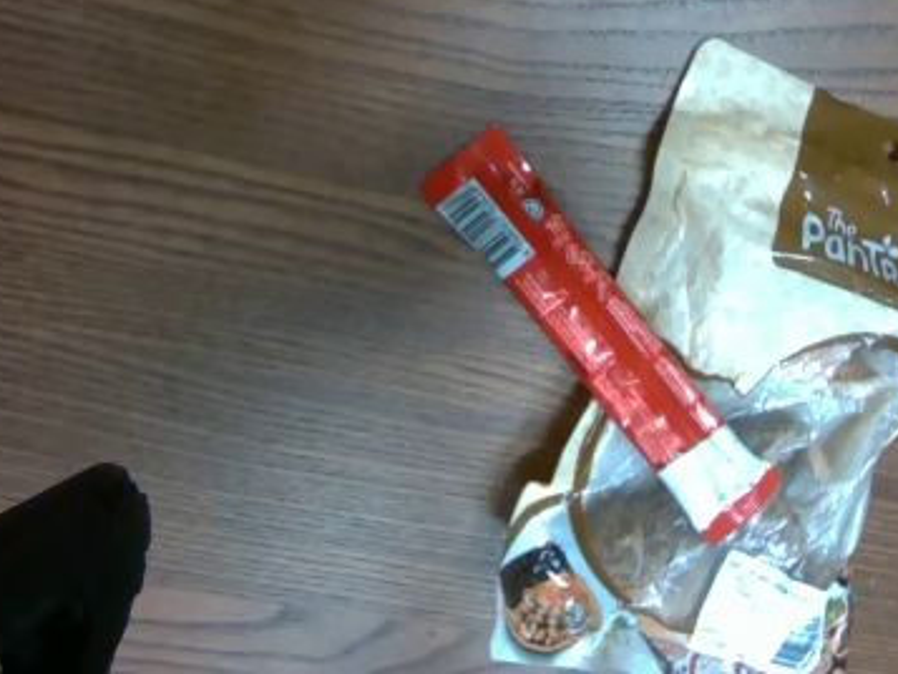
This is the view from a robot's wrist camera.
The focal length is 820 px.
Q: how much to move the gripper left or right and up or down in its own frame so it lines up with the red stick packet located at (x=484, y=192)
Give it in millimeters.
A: 28 left / 38 down
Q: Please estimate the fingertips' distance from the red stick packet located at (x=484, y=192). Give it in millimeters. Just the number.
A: 183
